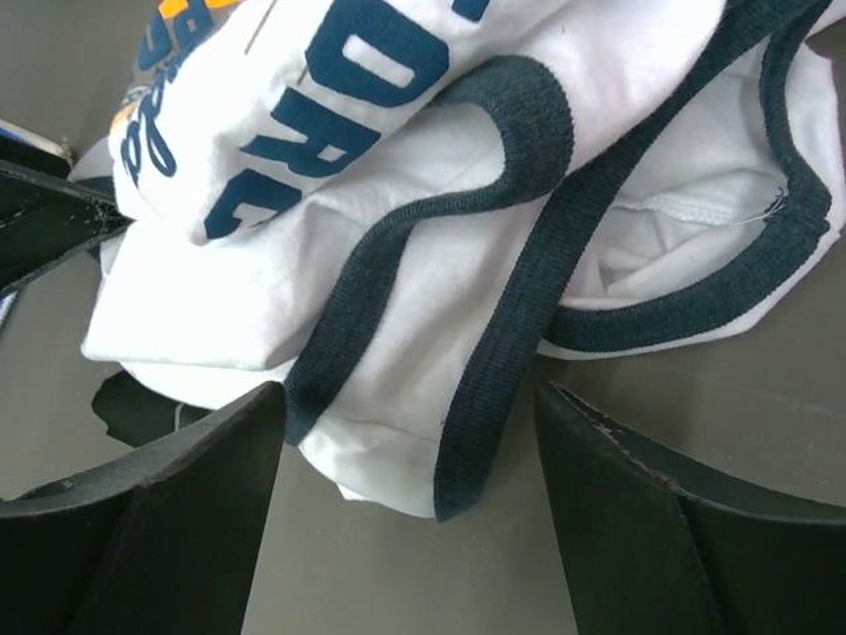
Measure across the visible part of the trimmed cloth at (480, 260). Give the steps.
Real size ≈ 24.6 cm
Endpoints: (102, 260), (818, 260)
Size in the image = 818 - 102 = 716 px
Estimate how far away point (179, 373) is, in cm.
18.9
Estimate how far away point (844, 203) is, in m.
0.14
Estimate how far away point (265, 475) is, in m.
0.13
